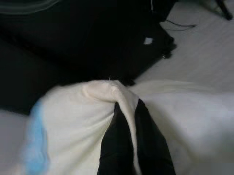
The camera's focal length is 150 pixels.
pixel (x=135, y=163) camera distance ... 0.063m.
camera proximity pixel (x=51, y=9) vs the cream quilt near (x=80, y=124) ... The cream quilt near (x=80, y=124).
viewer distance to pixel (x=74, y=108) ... 0.119m.
